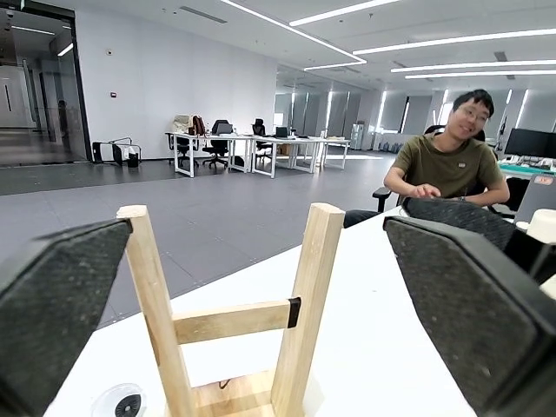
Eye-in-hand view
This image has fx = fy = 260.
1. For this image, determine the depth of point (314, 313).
Roughly 230mm from the viewpoint.
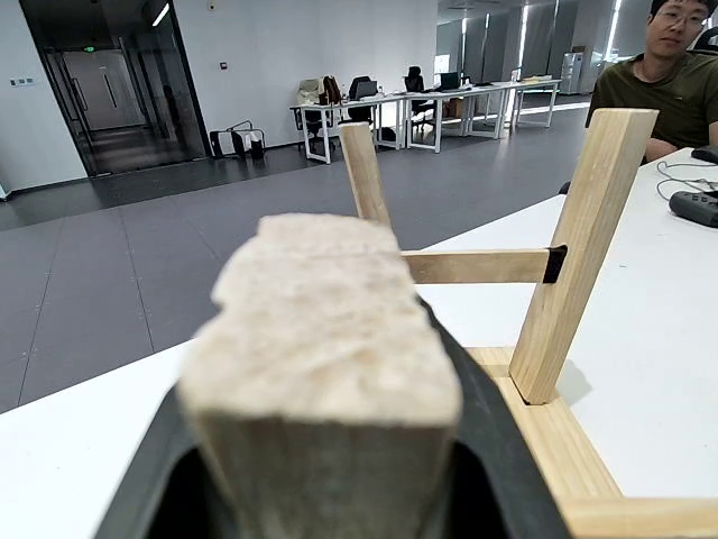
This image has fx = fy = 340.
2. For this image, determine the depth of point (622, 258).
Roughly 533mm from the viewpoint.
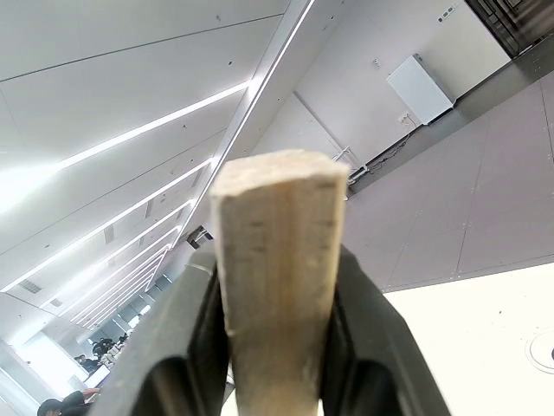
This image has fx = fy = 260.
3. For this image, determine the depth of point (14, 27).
Roughly 1152mm from the viewpoint.
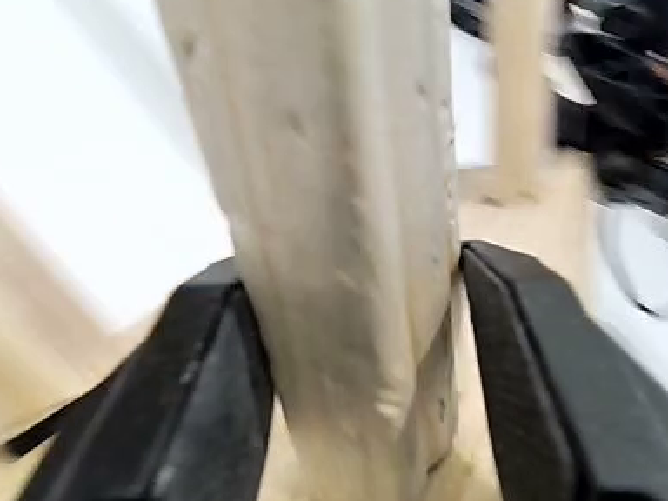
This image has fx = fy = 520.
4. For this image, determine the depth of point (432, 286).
Roughly 82mm from the viewpoint.
